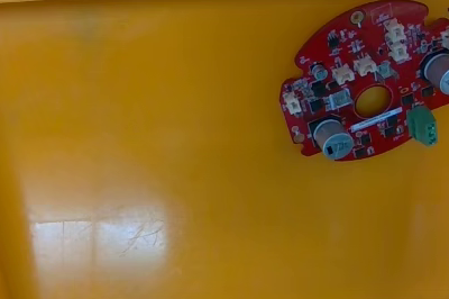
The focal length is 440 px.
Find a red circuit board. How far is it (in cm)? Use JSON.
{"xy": [366, 38], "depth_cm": 20.9}
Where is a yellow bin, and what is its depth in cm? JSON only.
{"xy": [103, 32], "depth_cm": 22.0}
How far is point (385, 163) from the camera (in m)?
0.254
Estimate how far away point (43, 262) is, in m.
0.281
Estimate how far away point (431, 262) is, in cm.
28.6
